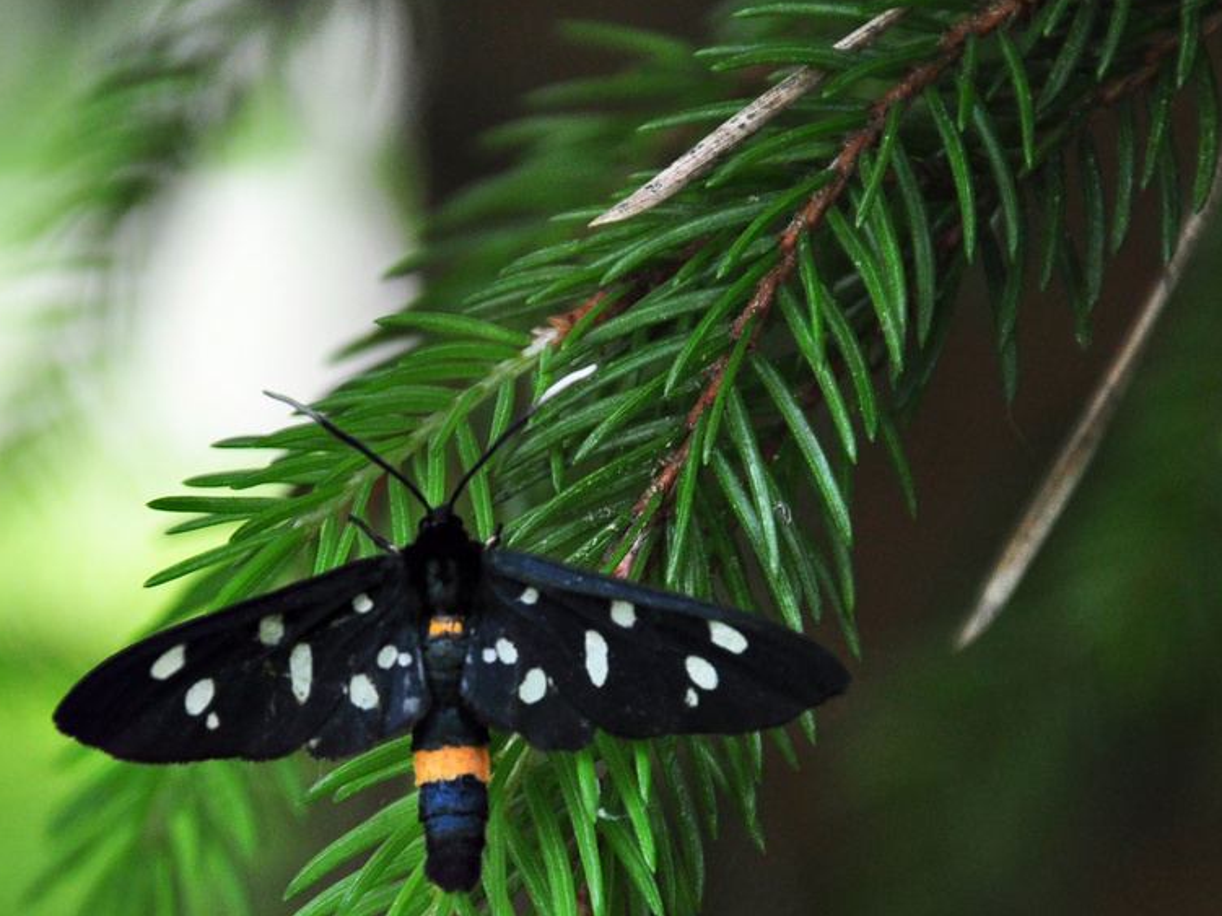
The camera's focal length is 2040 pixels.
what is distance of the thin bare stick located at (x=1100, y=399) to the camera
[A] 9 cm
[B] 5 cm
[A] 9 cm

Length of the black moth located at (x=441, y=672) (longest side)?
[A] 3 cm
[B] 5 cm
[C] 2 cm
[A] 3 cm

Along the viewing direction, how far away is the brown twig located at (x=837, y=186)?
[A] 16 cm
[B] 28 cm
[C] 9 cm
[D] 51 cm
[C] 9 cm

